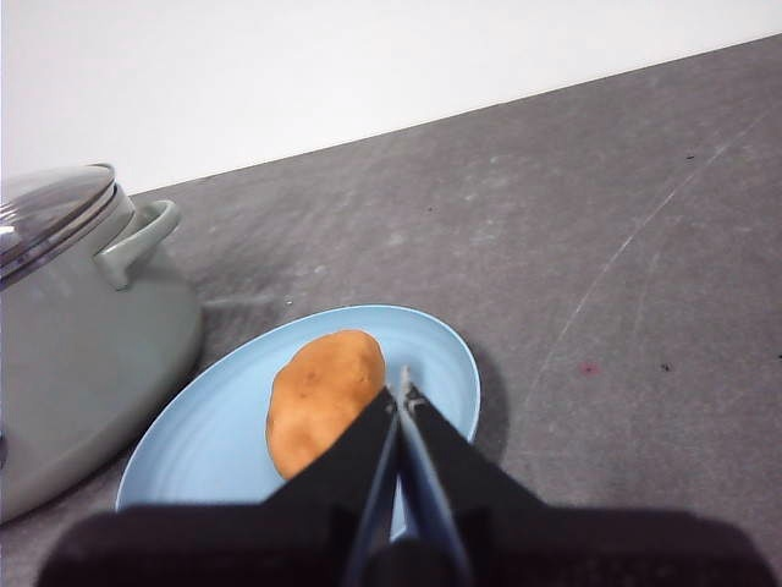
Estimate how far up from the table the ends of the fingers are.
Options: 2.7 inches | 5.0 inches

5.0 inches

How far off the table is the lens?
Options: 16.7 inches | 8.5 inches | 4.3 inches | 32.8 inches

8.5 inches

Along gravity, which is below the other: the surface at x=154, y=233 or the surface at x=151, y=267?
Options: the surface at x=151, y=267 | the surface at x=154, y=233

the surface at x=151, y=267

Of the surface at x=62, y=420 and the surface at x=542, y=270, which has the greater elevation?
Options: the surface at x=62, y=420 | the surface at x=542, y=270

the surface at x=62, y=420

